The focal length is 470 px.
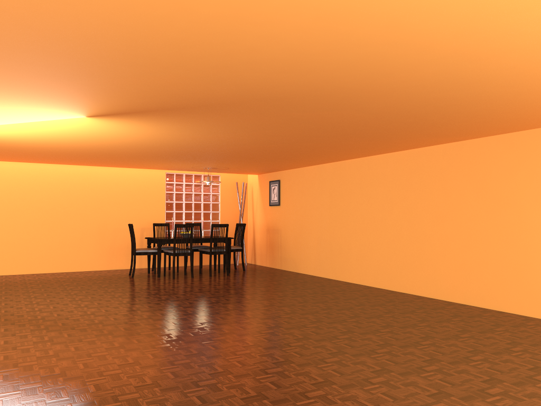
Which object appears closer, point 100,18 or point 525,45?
point 100,18

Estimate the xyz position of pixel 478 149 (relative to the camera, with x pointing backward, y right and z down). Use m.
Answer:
(-4.78, 2.12, -0.55)

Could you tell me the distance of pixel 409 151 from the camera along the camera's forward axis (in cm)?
560

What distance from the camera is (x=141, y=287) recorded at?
19.8 feet

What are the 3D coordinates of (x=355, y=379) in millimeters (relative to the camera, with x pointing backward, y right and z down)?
(-2603, 471, 982)

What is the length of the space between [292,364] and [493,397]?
111 cm

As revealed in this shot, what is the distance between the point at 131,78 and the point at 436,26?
1.70 metres

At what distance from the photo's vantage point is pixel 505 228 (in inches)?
177

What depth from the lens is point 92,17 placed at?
75.3 inches

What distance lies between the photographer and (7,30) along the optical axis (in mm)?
2050

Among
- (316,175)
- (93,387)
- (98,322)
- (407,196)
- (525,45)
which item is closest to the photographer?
(525,45)

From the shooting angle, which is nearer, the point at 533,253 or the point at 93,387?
the point at 93,387

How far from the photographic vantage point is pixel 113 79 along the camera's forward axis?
277 cm

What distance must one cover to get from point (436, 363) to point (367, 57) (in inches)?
74.1

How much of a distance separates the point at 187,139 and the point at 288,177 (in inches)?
131

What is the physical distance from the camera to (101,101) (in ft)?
10.8

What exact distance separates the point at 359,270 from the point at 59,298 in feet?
12.2

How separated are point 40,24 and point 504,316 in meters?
4.26

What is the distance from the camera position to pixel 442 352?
3.14 metres

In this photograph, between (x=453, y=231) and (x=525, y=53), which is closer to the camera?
(x=525, y=53)

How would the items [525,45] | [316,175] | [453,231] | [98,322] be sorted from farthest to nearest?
[316,175] → [453,231] → [98,322] → [525,45]

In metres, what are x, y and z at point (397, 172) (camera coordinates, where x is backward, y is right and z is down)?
(-5.77, 1.56, -0.37)

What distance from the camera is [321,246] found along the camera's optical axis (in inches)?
280
